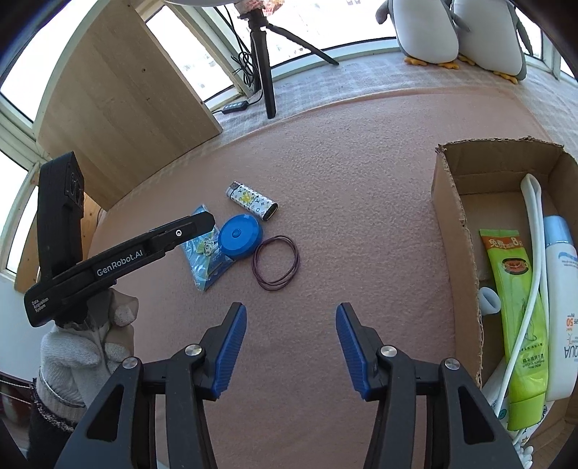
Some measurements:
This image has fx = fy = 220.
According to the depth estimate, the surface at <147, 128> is 341 mm from the camera.
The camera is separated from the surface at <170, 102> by 299 mm.
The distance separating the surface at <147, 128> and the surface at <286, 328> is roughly 461 mm.
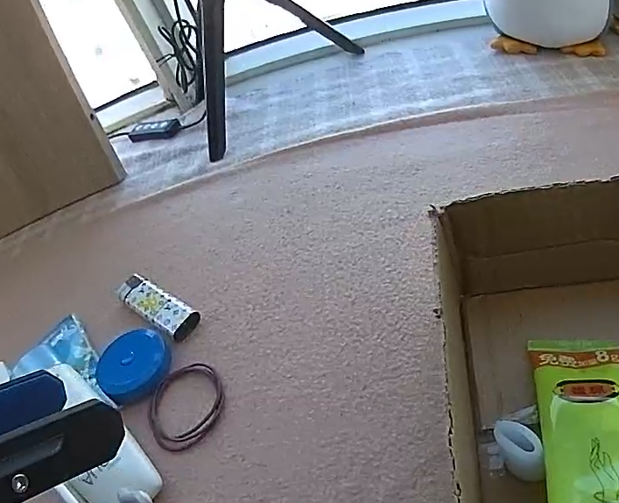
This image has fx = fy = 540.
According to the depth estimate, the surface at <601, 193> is 225 mm from the camera.
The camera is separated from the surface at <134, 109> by 611 mm.
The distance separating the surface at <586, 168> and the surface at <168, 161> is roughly 365 mm.
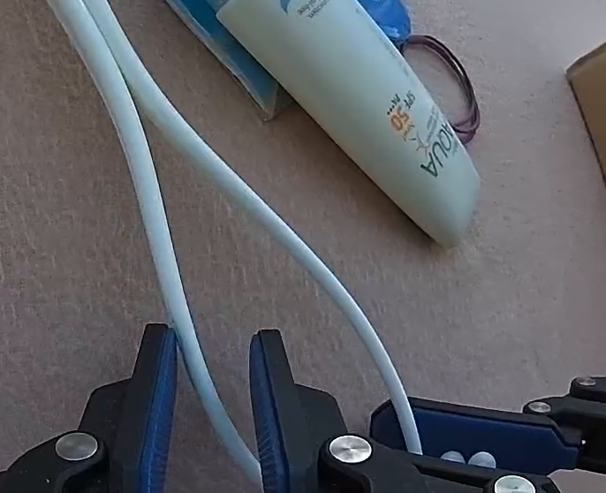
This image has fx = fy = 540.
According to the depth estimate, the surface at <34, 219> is 122 mm from the camera.
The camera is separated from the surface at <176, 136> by 134 mm.
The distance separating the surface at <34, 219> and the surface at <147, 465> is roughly 74 mm.
